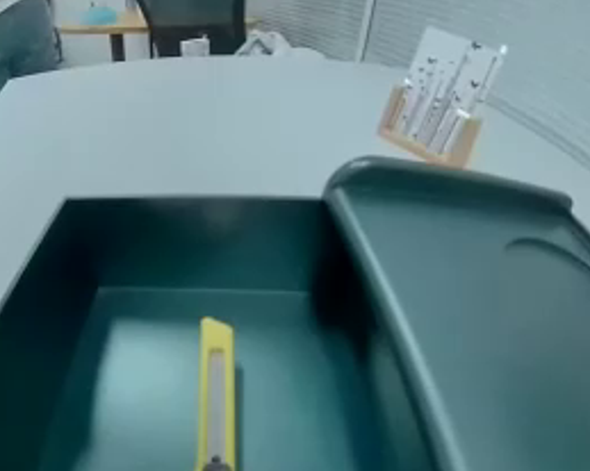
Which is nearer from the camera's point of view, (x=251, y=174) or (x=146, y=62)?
(x=251, y=174)

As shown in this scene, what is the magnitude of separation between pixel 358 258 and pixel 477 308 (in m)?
0.040

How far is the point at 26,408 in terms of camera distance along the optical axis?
83 millimetres

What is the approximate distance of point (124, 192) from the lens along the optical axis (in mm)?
242

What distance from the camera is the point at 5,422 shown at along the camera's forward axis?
0.071 metres

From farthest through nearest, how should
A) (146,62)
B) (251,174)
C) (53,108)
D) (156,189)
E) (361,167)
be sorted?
1. (146,62)
2. (53,108)
3. (251,174)
4. (156,189)
5. (361,167)

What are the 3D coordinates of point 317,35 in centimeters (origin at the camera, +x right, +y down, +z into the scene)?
(12.4, -84.6, 143.1)

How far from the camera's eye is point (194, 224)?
5.83 inches

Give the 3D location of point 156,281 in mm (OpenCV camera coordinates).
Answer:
(-71, 22, 165)

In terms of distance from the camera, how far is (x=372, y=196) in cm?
14.2

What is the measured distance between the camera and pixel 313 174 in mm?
315

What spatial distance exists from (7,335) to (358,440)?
0.450 ft

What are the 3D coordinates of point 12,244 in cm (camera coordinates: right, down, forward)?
(-18.1, -0.2, 17.6)

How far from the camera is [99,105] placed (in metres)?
0.393

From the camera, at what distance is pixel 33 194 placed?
8.75 inches

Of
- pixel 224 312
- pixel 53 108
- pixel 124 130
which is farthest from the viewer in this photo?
pixel 53 108

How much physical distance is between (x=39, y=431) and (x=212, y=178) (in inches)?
8.82

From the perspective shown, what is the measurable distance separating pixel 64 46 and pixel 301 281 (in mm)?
3471

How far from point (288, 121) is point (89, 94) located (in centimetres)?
28.4

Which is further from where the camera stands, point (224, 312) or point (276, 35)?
point (276, 35)

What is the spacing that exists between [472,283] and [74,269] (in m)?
0.159

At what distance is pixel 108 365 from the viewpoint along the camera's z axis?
0.417ft
